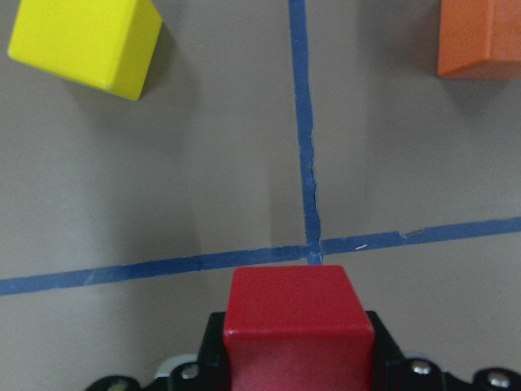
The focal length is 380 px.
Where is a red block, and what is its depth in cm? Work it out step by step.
Location: (299, 334)
Endpoints: (225, 328), (372, 328)
Size in pixels = 372 - 225 = 147 px
Real size ≈ 4.9 cm
Distance = focal length * real size / size in pixels = 380 * 4.9 / 147 = 12.7 cm
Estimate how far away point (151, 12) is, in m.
0.182
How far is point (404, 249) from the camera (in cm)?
21.9
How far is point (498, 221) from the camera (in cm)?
21.9
